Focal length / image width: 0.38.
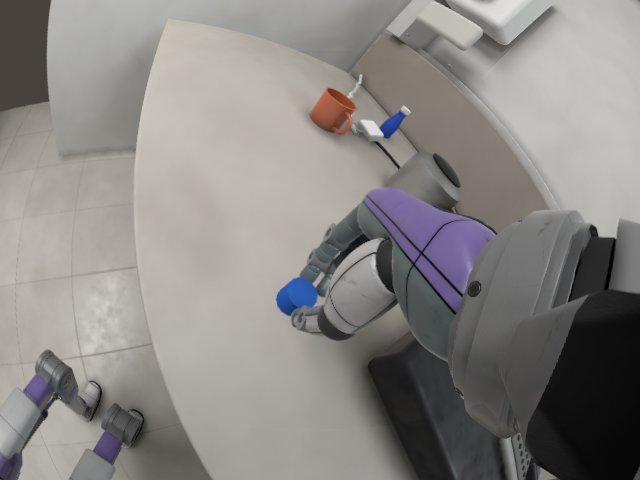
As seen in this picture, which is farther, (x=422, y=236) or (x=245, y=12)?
(x=245, y=12)

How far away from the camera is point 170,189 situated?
255 mm

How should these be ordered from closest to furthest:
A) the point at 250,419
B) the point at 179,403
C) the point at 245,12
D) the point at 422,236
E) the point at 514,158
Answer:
the point at 422,236, the point at 179,403, the point at 250,419, the point at 514,158, the point at 245,12

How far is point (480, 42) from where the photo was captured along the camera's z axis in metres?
0.66

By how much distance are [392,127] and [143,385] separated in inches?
52.78

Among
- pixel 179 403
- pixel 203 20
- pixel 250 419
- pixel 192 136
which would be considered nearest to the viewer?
pixel 179 403

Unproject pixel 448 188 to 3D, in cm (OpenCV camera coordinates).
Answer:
(27.6, -11.0, 45.9)

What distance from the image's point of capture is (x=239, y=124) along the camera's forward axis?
15.17 inches

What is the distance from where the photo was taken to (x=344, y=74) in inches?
40.54

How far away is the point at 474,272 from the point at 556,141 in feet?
3.52

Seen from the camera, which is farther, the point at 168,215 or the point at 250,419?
the point at 168,215

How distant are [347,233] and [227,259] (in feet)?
0.53

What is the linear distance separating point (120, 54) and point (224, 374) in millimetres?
1310

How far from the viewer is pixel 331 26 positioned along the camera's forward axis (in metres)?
0.93

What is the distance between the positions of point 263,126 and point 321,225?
0.23m

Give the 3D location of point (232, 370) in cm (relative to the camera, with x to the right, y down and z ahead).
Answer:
(-8.5, 12.7, 20.0)

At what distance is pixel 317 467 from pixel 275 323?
0.18 metres

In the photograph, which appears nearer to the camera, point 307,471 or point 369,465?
point 307,471

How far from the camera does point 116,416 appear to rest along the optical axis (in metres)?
0.29

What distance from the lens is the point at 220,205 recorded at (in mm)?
286

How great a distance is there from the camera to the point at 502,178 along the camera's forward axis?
66.5 centimetres

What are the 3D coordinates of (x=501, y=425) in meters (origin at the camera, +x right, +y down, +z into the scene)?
(0.040, 0.040, 0.031)

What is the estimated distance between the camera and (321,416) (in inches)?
8.60
